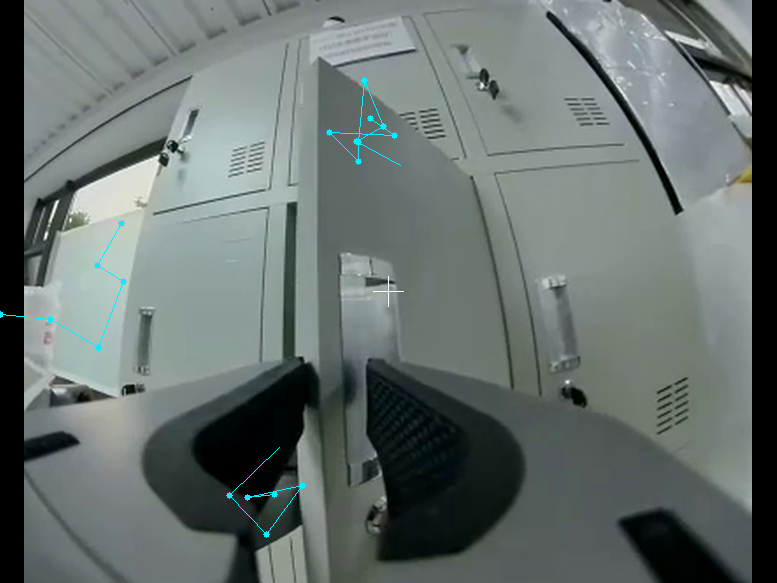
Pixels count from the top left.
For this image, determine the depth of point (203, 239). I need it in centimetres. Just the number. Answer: 35
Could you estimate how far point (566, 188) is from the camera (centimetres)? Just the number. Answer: 32
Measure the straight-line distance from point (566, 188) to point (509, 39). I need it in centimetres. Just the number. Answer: 35
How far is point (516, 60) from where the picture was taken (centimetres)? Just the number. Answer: 36
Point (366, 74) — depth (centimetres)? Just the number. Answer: 38
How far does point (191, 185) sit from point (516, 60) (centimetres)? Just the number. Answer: 65
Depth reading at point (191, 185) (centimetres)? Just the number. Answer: 37
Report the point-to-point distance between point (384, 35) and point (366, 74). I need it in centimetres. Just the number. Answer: 14
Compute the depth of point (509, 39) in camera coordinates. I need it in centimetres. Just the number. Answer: 37
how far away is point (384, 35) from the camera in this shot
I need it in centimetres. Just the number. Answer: 39
